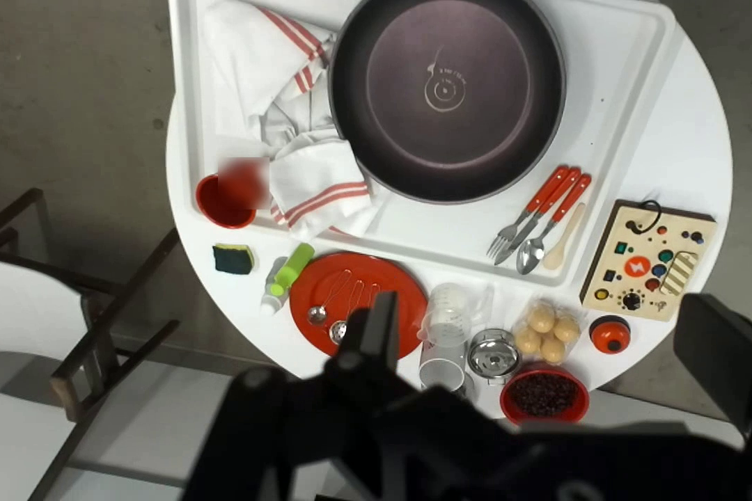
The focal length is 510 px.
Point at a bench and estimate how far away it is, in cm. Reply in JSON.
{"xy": [679, 132], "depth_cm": 71.8}
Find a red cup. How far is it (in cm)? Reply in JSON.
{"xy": [226, 209], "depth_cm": 79.4}
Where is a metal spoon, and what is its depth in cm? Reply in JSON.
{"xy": [571, 198], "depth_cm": 77.5}
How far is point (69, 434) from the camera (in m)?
1.540
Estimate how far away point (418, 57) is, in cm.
70.1
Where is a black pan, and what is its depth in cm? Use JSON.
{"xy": [445, 140], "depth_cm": 75.7}
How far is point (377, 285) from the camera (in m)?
0.909
